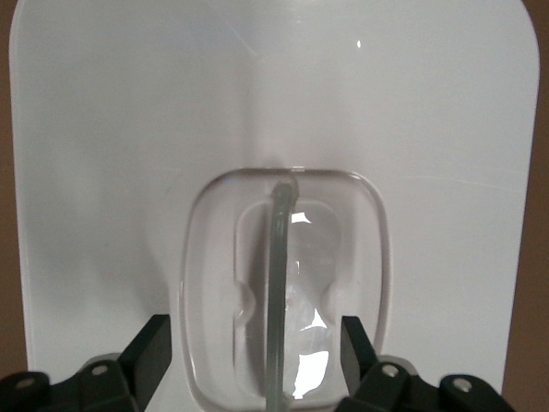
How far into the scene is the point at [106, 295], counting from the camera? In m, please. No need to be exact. The point at [106, 295] lies at roughly 0.16 m from the camera.
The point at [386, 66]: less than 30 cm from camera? yep
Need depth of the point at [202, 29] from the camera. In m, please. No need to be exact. Seen from the camera, the point at [202, 29] lies at a depth of 0.14 m.
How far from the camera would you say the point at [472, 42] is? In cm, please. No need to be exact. The distance from the camera to the point at [472, 42] is 16 cm.
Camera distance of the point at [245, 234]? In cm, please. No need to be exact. Along the camera's viewing axis, the point at [245, 234] is 16 cm out.
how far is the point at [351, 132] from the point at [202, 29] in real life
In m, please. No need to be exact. The straight-line distance between the point at [202, 29] and the point at [351, 132] is 0.08 m.
